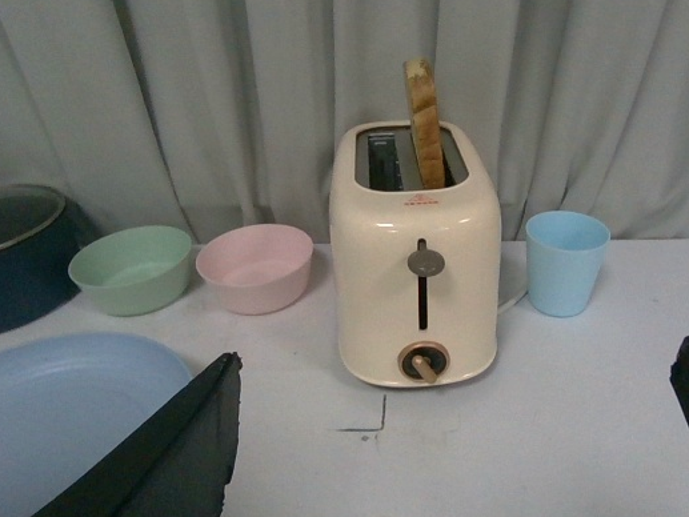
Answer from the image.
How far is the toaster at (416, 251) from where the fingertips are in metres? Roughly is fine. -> 0.25
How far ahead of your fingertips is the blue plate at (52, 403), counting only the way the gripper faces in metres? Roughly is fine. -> 0.22
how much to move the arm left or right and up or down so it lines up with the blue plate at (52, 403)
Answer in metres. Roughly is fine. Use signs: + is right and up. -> [-0.28, -0.25]
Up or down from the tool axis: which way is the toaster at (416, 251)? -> down
